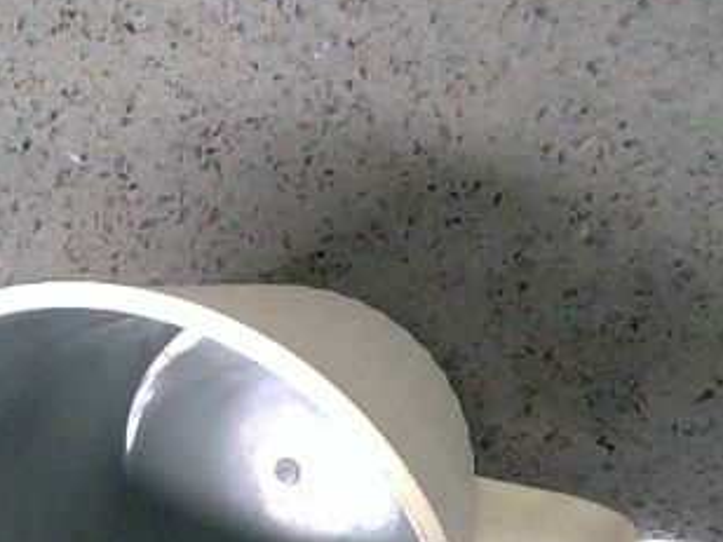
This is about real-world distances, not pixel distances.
point column 184, row 371–point column 233, row 22 distance: 0.075 meters
measured depth of point column 494, row 435: 0.194 meters
point-to-point distance point column 707, row 170–point column 674, row 235: 0.014 meters
point column 233, row 22 camera distance: 0.206 meters
depth of point column 451, row 19: 0.197 meters
camera depth of point column 644, row 127: 0.189 meters
